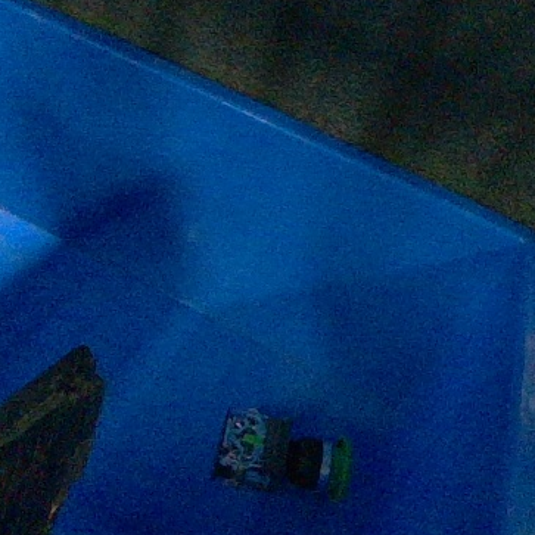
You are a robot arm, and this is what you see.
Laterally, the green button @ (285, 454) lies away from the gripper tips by 0.6 inches left.
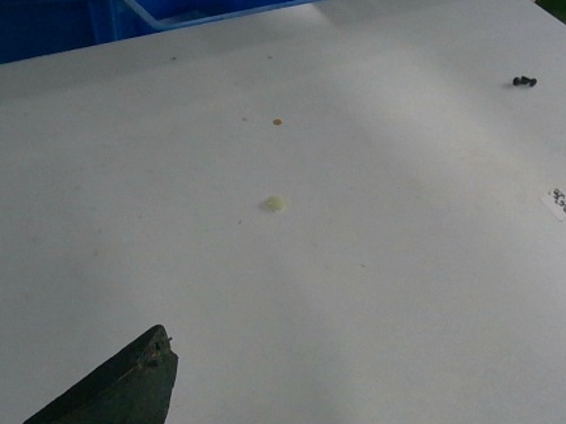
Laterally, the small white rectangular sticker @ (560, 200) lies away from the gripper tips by 5.5 inches right.
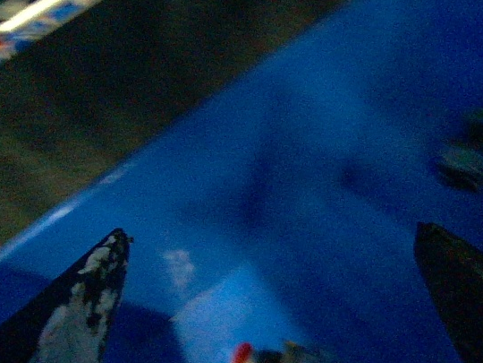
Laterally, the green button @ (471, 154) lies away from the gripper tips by 7.6 inches right.
